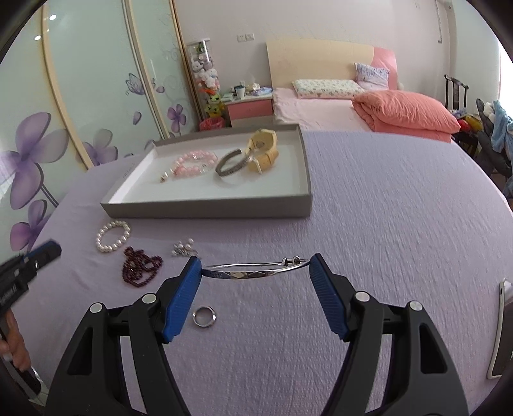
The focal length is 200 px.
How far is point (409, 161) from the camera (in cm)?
27.6
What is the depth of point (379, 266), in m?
0.164
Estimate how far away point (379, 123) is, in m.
0.931
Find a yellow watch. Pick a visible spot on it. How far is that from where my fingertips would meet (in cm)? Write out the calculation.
Where the fingertips would meet: at (257, 262), depth ~ 12.9 cm
Yellow watch: at (262, 143), depth ~ 33.1 cm
Ahead = object depth - fingertip depth = 33.1 - 12.9 = 20.2 cm
Right of the fingertips ~ 1.1 cm
Down from the fingertips ~ -14.8 cm
Total distance = sqrt(ahead**2 + right**2 + down**2) = sqrt(20.2**2 + 1.1**2 + (-14.8)**2) = 25.1 cm
